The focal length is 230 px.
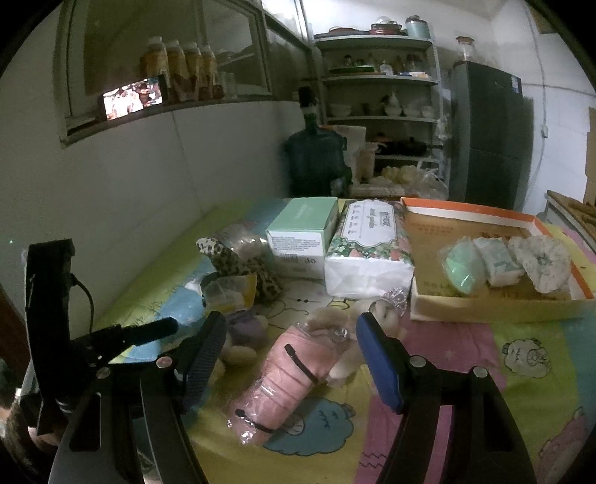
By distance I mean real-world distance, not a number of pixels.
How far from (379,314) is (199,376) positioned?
13.9 centimetres

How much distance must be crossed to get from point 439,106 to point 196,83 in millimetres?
1825

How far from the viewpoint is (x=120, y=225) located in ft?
1.015

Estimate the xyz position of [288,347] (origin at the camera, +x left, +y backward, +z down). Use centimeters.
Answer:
(0.4, -15.2, 6.5)

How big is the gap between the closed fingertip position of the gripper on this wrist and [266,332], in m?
0.092

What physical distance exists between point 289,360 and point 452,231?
0.313 m

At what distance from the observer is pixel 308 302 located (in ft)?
0.778

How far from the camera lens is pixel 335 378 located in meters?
0.143

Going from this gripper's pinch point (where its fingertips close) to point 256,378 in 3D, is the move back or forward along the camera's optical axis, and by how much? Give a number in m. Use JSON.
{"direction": "forward", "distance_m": 0.020}

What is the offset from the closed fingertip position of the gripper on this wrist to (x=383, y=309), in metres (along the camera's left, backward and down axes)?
(-0.071, -0.040, 0.007)

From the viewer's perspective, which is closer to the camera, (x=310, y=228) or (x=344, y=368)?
(x=344, y=368)

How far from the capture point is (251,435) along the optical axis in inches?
4.59

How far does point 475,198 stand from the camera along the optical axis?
1.432 m

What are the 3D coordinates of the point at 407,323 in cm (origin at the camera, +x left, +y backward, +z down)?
(-10.8, -19.2, 6.5)

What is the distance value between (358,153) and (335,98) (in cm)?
94.4

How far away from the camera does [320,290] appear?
0.817ft

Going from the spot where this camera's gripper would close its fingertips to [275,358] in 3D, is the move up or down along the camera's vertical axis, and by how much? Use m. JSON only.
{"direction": "down", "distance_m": 0.037}

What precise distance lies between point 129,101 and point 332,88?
6.404 ft

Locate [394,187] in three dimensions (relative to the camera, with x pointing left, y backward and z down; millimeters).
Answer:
(-444, -915, -294)

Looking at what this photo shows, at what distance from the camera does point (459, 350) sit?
0.153 metres

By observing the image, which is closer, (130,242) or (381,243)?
(381,243)

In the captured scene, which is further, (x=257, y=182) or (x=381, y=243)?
(x=257, y=182)

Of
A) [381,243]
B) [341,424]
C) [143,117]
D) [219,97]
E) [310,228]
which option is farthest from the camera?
[219,97]

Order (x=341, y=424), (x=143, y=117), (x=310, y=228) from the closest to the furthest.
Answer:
1. (x=341, y=424)
2. (x=310, y=228)
3. (x=143, y=117)

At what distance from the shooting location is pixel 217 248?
0.688 feet

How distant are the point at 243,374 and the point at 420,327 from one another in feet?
0.549

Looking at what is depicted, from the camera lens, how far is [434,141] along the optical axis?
5.117 ft
